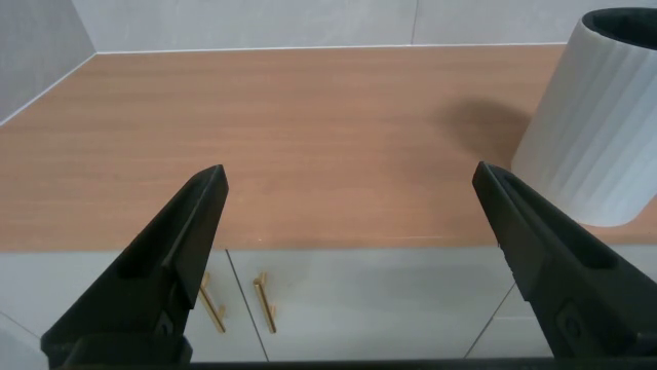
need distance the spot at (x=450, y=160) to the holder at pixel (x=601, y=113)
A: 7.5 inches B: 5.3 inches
A: 7.5 inches
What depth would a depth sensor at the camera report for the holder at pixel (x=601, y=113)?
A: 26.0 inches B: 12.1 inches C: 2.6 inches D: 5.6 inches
B: 12.1 inches
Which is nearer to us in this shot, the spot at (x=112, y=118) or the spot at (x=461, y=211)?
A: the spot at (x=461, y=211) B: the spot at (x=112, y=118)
A: the spot at (x=461, y=211)
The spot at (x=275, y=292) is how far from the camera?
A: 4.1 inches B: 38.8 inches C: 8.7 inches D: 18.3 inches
D: 18.3 inches
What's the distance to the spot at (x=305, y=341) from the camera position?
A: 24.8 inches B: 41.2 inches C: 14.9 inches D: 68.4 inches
A: 24.8 inches
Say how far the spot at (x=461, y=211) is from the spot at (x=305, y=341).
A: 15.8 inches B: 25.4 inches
A: 15.8 inches
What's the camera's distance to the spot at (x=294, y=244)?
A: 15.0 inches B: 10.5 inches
A: 15.0 inches
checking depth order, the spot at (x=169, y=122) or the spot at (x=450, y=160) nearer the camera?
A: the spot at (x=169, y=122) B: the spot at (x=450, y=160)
B: the spot at (x=450, y=160)
